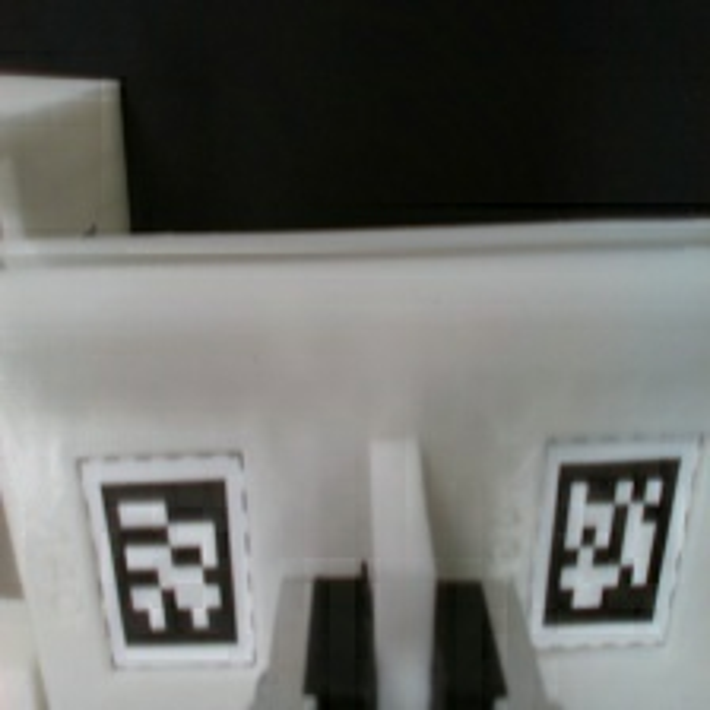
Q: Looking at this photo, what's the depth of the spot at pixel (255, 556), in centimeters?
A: ~11.5 centimeters
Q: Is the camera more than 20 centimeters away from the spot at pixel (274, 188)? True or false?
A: false
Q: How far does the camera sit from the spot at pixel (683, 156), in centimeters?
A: ~14.2 centimeters
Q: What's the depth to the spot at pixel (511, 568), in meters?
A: ~0.116 meters
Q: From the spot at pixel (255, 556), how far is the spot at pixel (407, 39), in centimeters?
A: ~8.5 centimeters
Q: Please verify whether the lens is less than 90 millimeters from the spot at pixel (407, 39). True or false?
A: false
